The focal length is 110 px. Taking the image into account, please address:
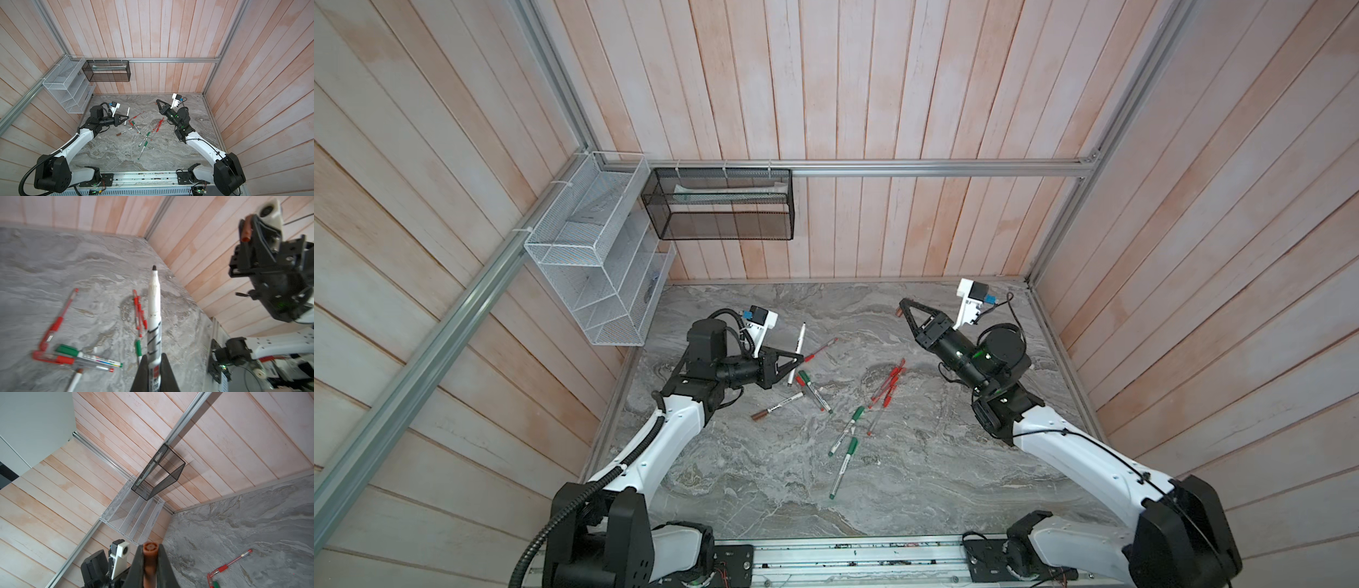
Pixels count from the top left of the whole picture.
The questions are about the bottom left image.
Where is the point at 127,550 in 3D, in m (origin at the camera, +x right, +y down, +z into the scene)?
(-0.063, 0.167, 0.314)

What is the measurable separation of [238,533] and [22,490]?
3.455 ft

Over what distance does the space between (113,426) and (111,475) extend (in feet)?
1.090

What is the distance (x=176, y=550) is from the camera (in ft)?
1.938

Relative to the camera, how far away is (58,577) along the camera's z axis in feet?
1.766

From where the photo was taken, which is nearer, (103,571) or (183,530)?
(103,571)

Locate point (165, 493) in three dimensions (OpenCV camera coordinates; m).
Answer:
(0.117, 0.034, 0.822)

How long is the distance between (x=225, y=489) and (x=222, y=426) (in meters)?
0.284

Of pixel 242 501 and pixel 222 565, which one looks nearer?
pixel 222 565

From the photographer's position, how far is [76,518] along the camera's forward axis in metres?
0.666

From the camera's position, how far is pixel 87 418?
683 millimetres

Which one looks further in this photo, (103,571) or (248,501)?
(248,501)

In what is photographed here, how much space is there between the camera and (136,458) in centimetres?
70.6

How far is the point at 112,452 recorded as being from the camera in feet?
2.573

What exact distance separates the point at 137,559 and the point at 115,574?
0.291 metres

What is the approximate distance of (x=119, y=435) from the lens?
0.647 m

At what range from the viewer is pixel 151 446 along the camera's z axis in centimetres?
58.5
